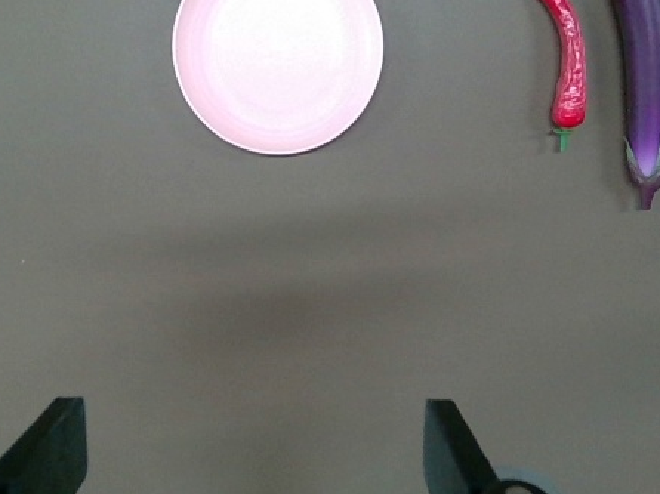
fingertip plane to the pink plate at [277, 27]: 397 mm.
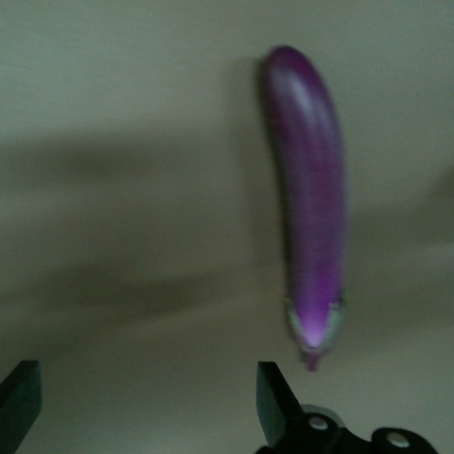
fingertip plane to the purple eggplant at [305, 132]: 68 mm.
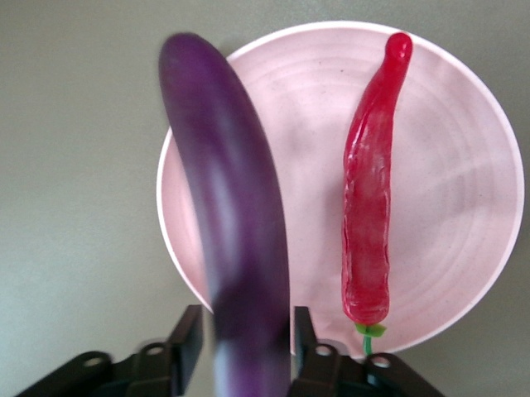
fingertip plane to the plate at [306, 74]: 12 mm.
